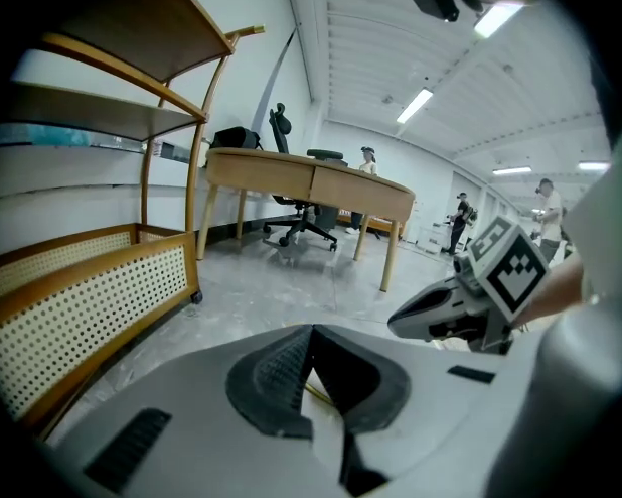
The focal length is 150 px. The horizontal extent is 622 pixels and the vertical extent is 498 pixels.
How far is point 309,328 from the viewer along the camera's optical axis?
100mm

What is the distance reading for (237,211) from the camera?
3.212 ft

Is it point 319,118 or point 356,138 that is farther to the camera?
point 356,138

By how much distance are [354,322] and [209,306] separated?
0.42 metres

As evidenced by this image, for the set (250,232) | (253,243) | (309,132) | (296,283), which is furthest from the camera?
(309,132)

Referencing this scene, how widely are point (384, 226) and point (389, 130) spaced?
2720mm

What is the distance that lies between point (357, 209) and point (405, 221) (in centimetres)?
21.8

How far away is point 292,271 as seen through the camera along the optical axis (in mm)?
694

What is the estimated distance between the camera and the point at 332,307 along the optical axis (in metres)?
0.48

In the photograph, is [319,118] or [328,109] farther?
[328,109]

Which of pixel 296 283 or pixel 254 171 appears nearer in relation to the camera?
pixel 254 171

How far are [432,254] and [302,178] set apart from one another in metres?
3.11

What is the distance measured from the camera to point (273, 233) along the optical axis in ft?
4.53

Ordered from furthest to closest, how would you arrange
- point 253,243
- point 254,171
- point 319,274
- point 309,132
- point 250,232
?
point 309,132
point 250,232
point 253,243
point 319,274
point 254,171

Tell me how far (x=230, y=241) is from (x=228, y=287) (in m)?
0.54

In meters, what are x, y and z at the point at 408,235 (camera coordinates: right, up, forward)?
(2.691, 0.376, 3.796)

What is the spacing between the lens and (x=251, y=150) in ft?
1.48

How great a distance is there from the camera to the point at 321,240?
151.9 cm

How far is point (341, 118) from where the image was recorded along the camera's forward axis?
3329mm

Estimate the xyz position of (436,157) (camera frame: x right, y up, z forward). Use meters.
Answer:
(3.704, 2.683, 3.336)

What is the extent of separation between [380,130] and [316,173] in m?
4.50

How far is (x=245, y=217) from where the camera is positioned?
1.10 meters

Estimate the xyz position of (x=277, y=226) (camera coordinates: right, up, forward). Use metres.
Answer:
(-0.401, 0.270, 1.763)
